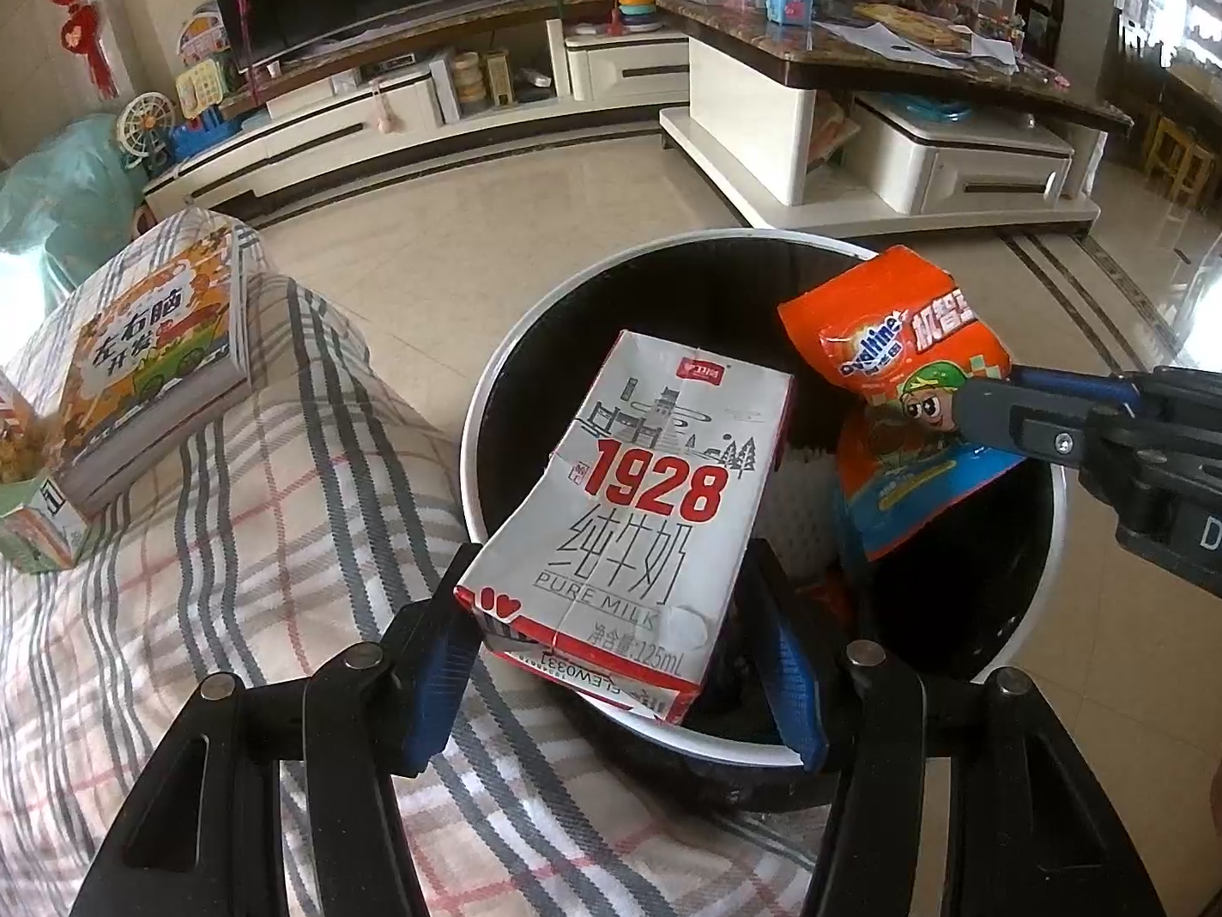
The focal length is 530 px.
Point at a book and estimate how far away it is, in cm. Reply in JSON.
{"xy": [160, 361], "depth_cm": 20.3}
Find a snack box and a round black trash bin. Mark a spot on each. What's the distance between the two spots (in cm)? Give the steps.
Snack box: at (604, 586), depth ≈ 8.8 cm
Round black trash bin: at (709, 288), depth ≈ 22.6 cm
Gap across the image ≈ 9.7 cm
Depth gap = 22.6 − 8.8 = 13.8 cm
Distance = √(gap across the image² + depth gap²) = √(9.7² + 13.8²) = 16.9 cm
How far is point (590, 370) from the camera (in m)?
0.214
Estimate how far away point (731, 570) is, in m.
0.089
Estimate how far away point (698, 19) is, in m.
0.842
